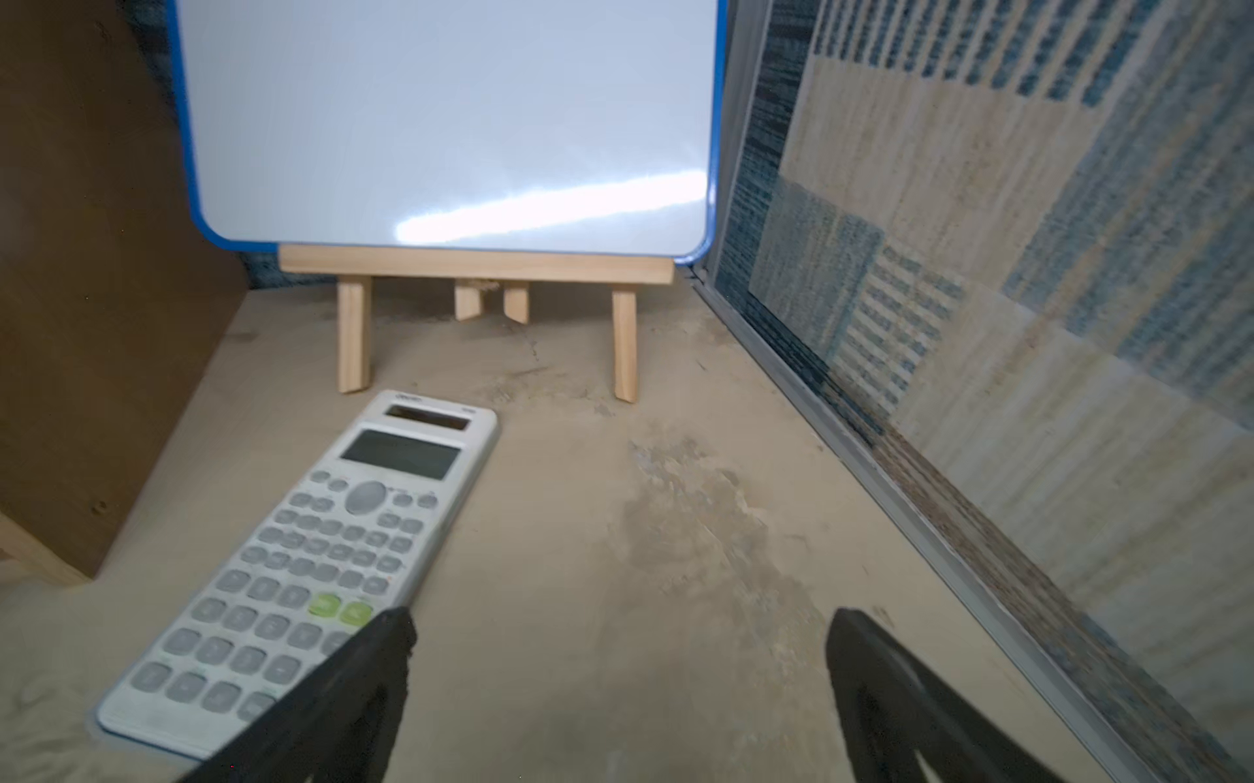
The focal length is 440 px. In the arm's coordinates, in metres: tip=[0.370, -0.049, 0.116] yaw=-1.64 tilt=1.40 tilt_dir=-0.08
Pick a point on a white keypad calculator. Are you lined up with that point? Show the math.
White keypad calculator: at (305, 563)
Spot straight below the gripper: below the picture
Offset right in the picture ≈ -0.134 m
Offset up in the picture ≈ 0.065 m
Picture right, in the arm's axes = (cos(yaw), sin(yaw)) = (cos(-1.64), sin(-1.64)) = (-0.069, -0.998)
Picture up, in the arm's axes = (-sin(yaw), cos(yaw)) = (0.998, -0.069)
Move = offset right × picture right + offset up × picture up = -0.134 × (-0.069, -0.998) + 0.065 × (0.998, -0.069) = (0.074, 0.129) m
Goal = tip + move = (0.370, -0.049) + (0.074, 0.129) = (0.444, 0.080) m
Distance to move = √(0.074² + 0.129²) = 0.149 m
Lined up (within 0.02 m)? 0.149 ≥ 0.02, so no
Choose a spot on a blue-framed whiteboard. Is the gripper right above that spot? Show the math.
Blue-framed whiteboard: at (447, 123)
Spot straight below the gripper: below the picture
Offset right in the picture ≈ -0.102 m
Offset up in the picture ≈ 0.233 m
Picture right, in the arm's axes = (cos(yaw), sin(yaw)) = (cos(-1.64), sin(-1.64)) = (-0.069, -0.998)
Picture up, in the arm's axes = (-sin(yaw), cos(yaw)) = (0.998, -0.069)
Move = offset right × picture right + offset up × picture up = -0.102 × (-0.069, -0.998) + 0.233 × (0.998, -0.069) = (0.240, 0.086) m
Goal = tip + move = (0.370, -0.049) + (0.240, 0.086) = (0.610, 0.037) m
Distance to move = √(0.240² + 0.086²) = 0.255 m
Lined up (within 0.02 m)? 0.255 ≥ 0.02, so no
